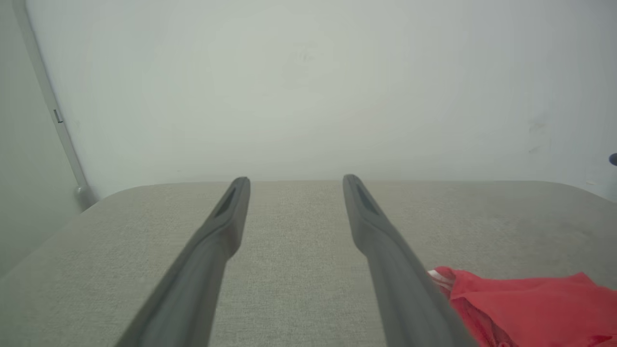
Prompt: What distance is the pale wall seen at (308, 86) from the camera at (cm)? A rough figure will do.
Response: 62 centimetres from the camera.

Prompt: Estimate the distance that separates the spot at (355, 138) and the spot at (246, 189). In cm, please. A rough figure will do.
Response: Around 62 centimetres.

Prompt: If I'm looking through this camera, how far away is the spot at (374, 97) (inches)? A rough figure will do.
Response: It's 25 inches away.

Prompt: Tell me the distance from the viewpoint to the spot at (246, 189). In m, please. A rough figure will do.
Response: The spot at (246, 189) sits about 0.10 metres away.

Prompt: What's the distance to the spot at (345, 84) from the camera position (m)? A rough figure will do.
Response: 0.62 metres.

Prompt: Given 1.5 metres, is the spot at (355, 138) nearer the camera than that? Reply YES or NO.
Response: YES

